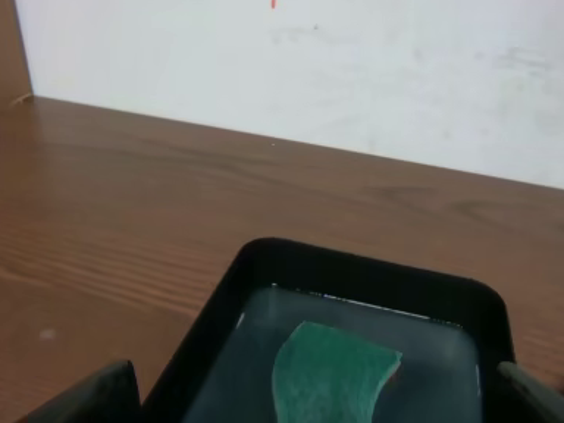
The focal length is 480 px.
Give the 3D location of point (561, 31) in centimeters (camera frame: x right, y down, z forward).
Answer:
(29.6, -19.1, 48.5)

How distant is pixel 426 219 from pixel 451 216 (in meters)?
0.029

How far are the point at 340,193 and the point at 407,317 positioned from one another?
0.636ft

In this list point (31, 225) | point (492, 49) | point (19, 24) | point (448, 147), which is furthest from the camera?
point (19, 24)

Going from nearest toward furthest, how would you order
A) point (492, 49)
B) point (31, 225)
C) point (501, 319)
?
point (501, 319), point (31, 225), point (492, 49)

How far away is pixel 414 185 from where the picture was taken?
21.31 inches

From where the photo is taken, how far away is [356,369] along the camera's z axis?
0.270 metres

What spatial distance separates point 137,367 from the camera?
0.997 feet

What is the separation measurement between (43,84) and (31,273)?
0.420 m

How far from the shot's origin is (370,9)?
20.72 inches

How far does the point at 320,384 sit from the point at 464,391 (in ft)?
0.341

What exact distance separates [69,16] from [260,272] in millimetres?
476

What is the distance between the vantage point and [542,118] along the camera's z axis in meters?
0.530

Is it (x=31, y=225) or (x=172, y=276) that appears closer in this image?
(x=172, y=276)

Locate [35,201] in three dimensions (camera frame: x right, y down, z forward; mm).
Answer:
(-233, -9, 468)

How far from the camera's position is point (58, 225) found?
1.429ft

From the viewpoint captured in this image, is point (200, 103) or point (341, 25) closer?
point (341, 25)

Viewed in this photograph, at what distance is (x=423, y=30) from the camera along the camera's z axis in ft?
1.708

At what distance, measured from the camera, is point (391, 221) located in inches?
18.66

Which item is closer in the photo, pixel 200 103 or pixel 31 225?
pixel 31 225

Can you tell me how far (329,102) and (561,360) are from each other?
38.4 cm

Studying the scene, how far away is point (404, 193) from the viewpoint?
0.526 meters

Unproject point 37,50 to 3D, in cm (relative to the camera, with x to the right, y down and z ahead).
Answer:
(-33.3, -22.0, 67.4)
